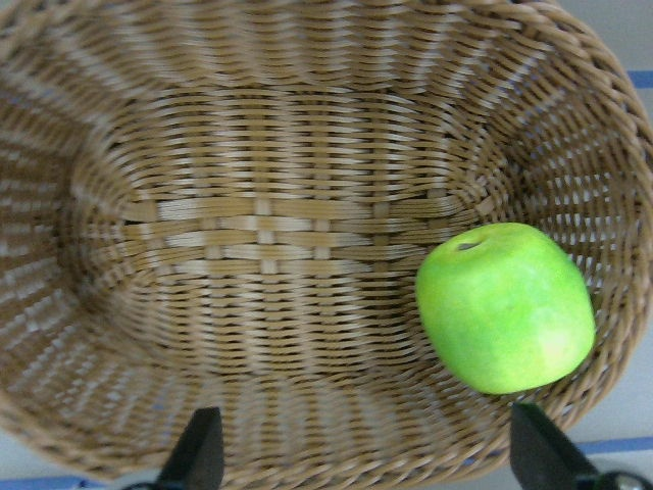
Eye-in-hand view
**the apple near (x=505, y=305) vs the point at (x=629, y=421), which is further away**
point at (x=629, y=421)

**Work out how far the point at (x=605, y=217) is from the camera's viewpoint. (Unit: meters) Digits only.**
0.244

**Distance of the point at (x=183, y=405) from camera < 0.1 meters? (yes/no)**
No

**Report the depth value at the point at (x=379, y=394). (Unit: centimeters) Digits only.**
27.8

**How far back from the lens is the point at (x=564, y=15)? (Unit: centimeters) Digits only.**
20.9

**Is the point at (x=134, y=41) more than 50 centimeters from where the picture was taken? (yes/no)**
No

